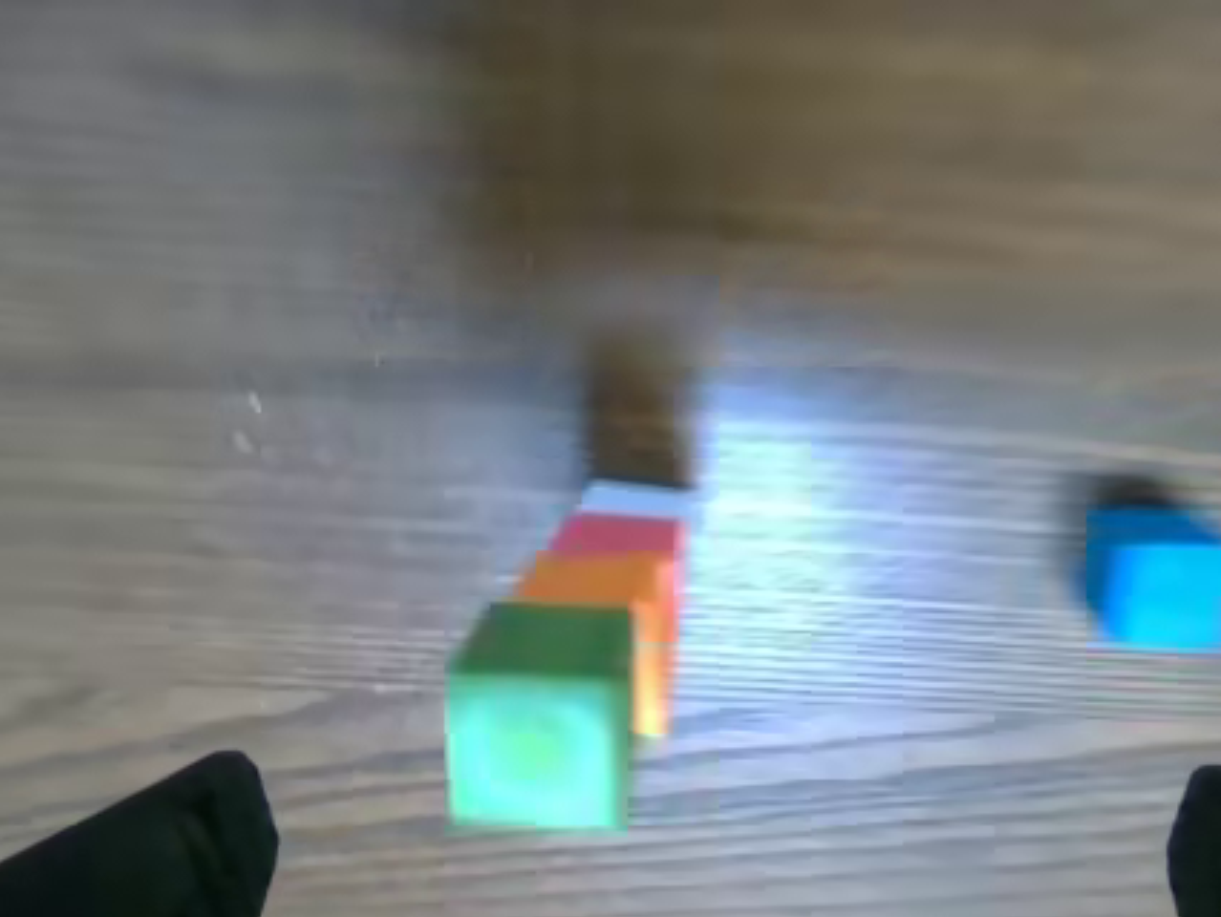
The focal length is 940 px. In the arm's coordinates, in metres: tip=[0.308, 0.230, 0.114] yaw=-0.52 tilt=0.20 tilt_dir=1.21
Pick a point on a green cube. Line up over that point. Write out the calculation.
Green cube: pixel (543, 726)
Spot straight below the gripper: (741, 496)
Error right in the image ~ -0.023 m
Error up in the image ~ -0.002 m
Image right, in the arm's axes = (cos(yaw), sin(yaw)) = (cos(-0.52), sin(-0.52)) = (0.868, -0.497)
Image up, in the arm's axes = (-sin(yaw), cos(yaw)) = (0.497, 0.868)
Move = error right * image right + error up * image up = -0.023 * (0.868, -0.497) + (-0.002) * (0.497, 0.868) = (-0.021, 0.010) m
Goal = tip + move = (0.308, 0.230) + (-0.021, 0.010) = (0.287, 0.240) m
Length of the move = sqrt((-0.021)**2 + 0.010**2) = 0.023 m
Lined up to begin with (within 0.02 m)? 0.023 >= 0.02, so no
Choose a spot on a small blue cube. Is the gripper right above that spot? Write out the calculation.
Small blue cube: pixel (1165, 583)
Spot straight below the gripper: (741, 496)
Error right in the image ~ 0.091 m
Error up in the image ~ -0.009 m
Image right, in the arm's axes = (cos(yaw), sin(yaw)) = (cos(-0.52), sin(-0.52)) = (0.868, -0.497)
Image up, in the arm's axes = (-sin(yaw), cos(yaw)) = (0.497, 0.868)
Move = error right * image right + error up * image up = 0.091 * (0.868, -0.497) + (-0.009) * (0.497, 0.868) = (0.075, -0.053) m
Goal = tip + move = (0.308, 0.230) + (0.075, -0.053) = (0.383, 0.177) m
Length of the move = sqrt(0.075**2 + (-0.053)**2) = 0.092 m
Lined up (within 0.02 m)? 0.092 >= 0.02, so no
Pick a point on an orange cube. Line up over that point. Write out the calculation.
Orange cube: pixel (591, 577)
Spot straight below the gripper: (741, 496)
Error right in the image ~ -0.024 m
Error up in the image ~ 0.004 m
Image right, in the arm's axes = (cos(yaw), sin(yaw)) = (cos(-0.52), sin(-0.52)) = (0.868, -0.497)
Image up, in the arm's axes = (-sin(yaw), cos(yaw)) = (0.497, 0.868)
Move = error right * image right + error up * image up = -0.024 * (0.868, -0.497) + 0.004 * (0.497, 0.868) = (-0.019, 0.015) m
Goal = tip + move = (0.308, 0.230) + (-0.019, 0.015) = (0.289, 0.245) m
Length of the move = sqrt((-0.019)**2 + 0.015**2) = 0.024 m
Lined up to begin with (within 0.02 m)? 0.024 >= 0.02, so no
